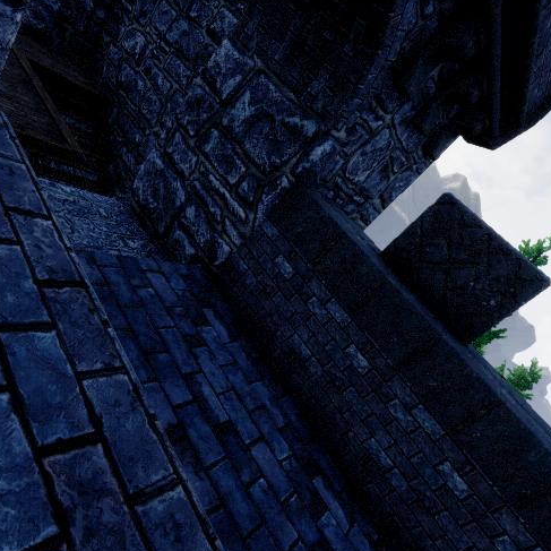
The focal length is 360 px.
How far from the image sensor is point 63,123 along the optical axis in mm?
6052

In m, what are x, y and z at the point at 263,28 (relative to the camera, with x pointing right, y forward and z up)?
(-0.16, 4.55, 2.98)

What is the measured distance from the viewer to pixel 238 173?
463cm

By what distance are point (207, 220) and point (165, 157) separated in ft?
4.29

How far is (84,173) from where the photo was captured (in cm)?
928

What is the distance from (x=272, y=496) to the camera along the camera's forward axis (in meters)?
2.84

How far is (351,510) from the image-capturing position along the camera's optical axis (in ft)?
11.1

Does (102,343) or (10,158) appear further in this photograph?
(10,158)

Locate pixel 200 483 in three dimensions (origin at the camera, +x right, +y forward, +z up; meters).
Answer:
(-0.53, 2.50, -1.49)

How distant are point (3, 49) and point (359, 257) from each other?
3.10m

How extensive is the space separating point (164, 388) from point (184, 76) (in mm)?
6914

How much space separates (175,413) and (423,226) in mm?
3193

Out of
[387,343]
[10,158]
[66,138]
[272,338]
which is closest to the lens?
[10,158]

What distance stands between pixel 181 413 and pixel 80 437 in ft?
5.89

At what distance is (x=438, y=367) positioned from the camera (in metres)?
3.32

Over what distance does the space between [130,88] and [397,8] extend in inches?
280

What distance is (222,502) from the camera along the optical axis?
252 cm

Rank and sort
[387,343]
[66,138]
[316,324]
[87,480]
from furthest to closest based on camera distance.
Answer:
[66,138] → [316,324] → [387,343] → [87,480]

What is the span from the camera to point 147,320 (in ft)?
11.0

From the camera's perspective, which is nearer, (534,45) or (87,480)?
(87,480)

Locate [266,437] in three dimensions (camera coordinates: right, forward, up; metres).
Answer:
(-0.09, 3.32, -1.52)

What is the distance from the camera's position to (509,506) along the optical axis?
2.96m

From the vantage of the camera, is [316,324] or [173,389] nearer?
[173,389]
